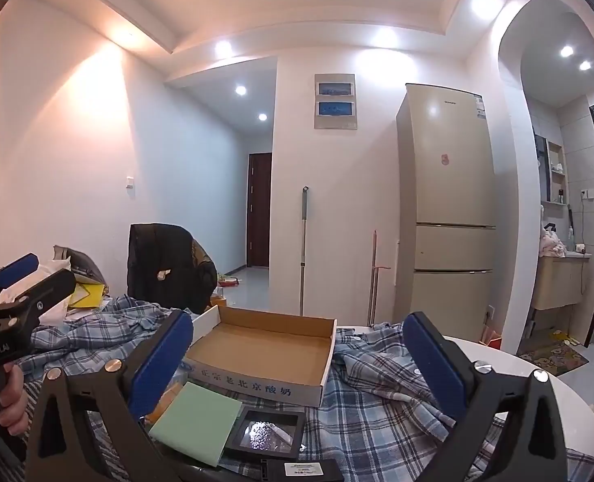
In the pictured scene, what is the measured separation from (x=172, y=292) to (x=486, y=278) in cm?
191.3

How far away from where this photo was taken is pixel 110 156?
1.540m

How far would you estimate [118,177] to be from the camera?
1663 mm

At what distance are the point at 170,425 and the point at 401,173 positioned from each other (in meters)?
1.758

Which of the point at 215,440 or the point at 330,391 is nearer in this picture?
the point at 215,440

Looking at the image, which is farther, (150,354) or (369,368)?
(369,368)

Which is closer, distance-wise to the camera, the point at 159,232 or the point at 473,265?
the point at 473,265

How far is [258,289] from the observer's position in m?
3.311

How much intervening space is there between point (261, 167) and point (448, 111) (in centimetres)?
388.7

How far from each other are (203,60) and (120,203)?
60.84 inches

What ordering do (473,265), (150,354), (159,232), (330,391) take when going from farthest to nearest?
(159,232), (473,265), (330,391), (150,354)

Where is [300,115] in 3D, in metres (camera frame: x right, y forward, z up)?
(0.027, 1.763, 0.976)

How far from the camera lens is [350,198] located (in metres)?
1.736

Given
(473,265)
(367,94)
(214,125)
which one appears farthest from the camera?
(214,125)

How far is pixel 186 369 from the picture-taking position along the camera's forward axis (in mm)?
295

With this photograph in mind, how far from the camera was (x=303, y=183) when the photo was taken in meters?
1.797

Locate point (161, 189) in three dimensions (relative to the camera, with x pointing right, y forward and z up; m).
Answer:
(-1.406, 2.295, 0.535)

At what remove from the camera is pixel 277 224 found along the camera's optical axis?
6.071ft

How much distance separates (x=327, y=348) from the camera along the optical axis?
1.310 feet

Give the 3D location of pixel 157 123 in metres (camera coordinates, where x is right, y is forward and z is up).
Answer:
(-1.424, 2.051, 1.193)

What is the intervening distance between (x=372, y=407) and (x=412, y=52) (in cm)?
242.0

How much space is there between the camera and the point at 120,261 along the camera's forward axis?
175.2 cm

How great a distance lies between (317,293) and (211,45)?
90.76 inches
